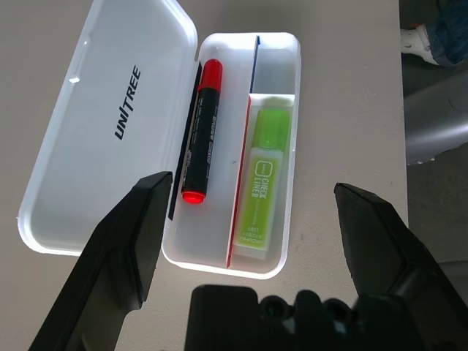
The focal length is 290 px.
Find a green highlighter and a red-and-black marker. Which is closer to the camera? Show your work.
Green highlighter: pixel (256, 216), depth ≈ 19.9 cm
Red-and-black marker: pixel (202, 139), depth ≈ 22.3 cm
Comparison: 19.9 < 22.3
Closer: green highlighter
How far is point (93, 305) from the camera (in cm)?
6.7
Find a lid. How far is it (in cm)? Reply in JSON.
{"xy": [114, 133], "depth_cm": 18.3}
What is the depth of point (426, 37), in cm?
91.4
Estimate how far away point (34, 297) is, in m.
0.222
